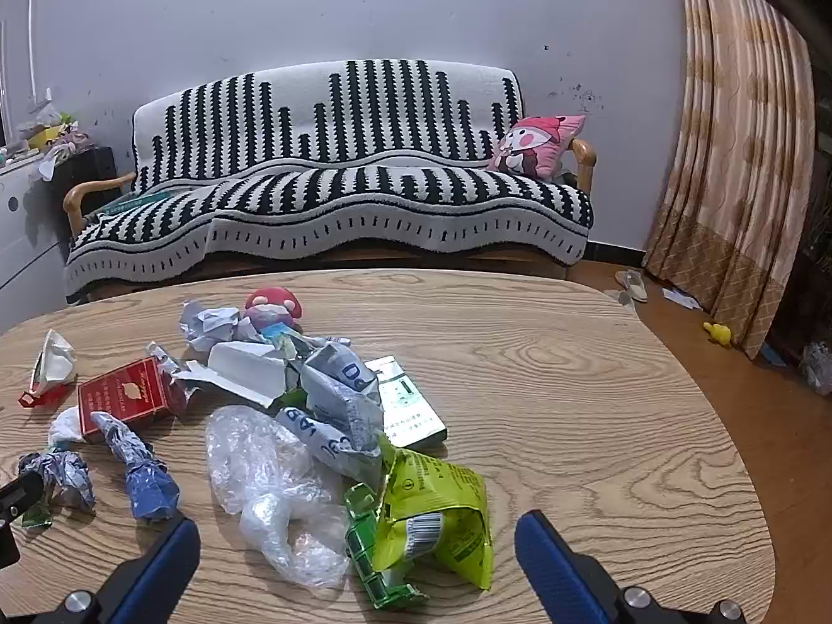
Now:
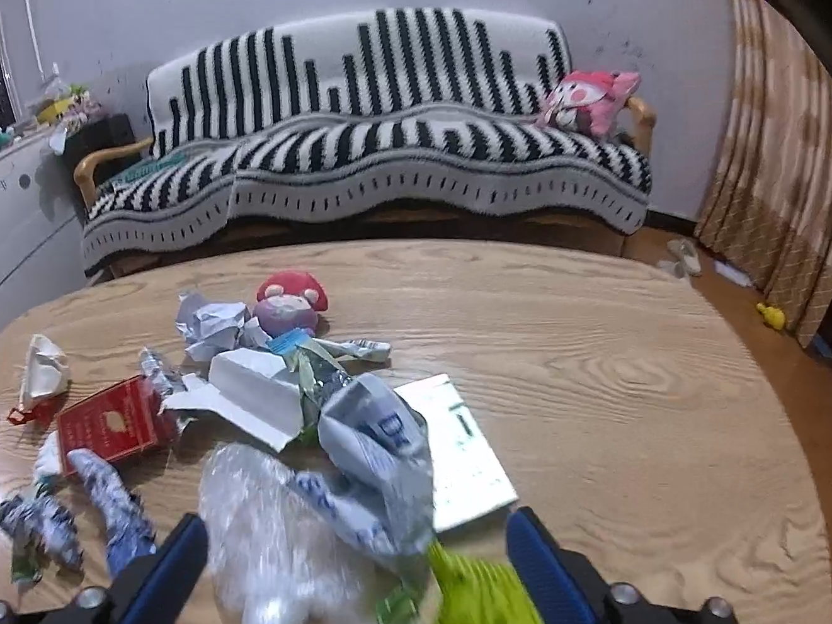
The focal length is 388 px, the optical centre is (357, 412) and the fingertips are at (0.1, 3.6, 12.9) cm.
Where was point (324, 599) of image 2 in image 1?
[304, 497]
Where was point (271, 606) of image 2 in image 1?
[264, 500]
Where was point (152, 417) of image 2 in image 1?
[164, 388]
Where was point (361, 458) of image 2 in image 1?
[330, 388]
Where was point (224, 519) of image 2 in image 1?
[227, 446]
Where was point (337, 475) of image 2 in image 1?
[313, 414]
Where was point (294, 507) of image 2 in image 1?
[280, 443]
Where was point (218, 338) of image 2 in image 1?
[217, 332]
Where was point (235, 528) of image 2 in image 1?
[237, 452]
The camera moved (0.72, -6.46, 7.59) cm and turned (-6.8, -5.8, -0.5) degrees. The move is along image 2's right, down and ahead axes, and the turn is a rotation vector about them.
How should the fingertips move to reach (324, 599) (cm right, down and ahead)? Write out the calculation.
Same point in image 1: (304, 497)
Lens distortion: too large to triangulate
Depth ≈ 17.0 cm
Right of the camera ≈ -1.6 cm
Down from the camera ≈ 9.0 cm
From the fingertips = (right, down, depth) − fingertips = (-1.6, 9.0, 17.0) − (0.1, 3.6, 12.9) = (-1.7, 5.4, 4.1) cm
Between the fingers? no
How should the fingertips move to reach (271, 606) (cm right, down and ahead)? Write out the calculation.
Same point in image 1: (264, 500)
Lens distortion: too large to triangulate
Depth ≈ 16.3 cm
Right of the camera ≈ -4.1 cm
Down from the camera ≈ 9.1 cm
From the fingertips = (right, down, depth) − fingertips = (-4.1, 9.1, 16.3) − (0.1, 3.6, 12.9) = (-4.2, 5.5, 3.4) cm
Between the fingers? no
